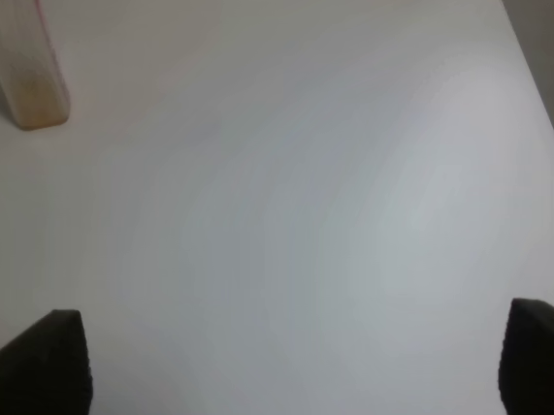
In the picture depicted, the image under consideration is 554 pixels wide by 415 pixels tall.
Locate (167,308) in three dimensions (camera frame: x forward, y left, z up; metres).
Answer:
(0.405, 0.075, -0.069)

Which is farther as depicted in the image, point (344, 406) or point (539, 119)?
point (539, 119)

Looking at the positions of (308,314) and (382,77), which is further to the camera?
(382,77)

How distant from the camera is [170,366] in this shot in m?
0.38

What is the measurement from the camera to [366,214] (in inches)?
18.73

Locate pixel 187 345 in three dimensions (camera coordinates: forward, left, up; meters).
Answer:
(0.390, 0.059, -0.091)

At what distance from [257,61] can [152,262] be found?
0.25 metres

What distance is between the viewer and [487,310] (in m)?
0.43

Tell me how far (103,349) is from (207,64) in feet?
0.97

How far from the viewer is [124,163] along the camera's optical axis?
1.579 feet

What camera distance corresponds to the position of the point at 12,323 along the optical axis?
386 millimetres

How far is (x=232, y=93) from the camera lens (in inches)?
21.53

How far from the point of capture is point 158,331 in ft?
1.29

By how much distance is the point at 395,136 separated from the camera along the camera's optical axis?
53.6 cm

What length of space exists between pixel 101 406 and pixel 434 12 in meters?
0.54

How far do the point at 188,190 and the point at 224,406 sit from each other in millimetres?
176

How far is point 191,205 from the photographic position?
0.46 m

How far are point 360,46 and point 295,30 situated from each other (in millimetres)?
69

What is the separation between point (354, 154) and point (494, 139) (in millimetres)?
139

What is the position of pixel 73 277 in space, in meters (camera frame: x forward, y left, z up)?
(0.411, 0.140, -0.048)

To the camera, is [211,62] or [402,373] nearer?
[402,373]
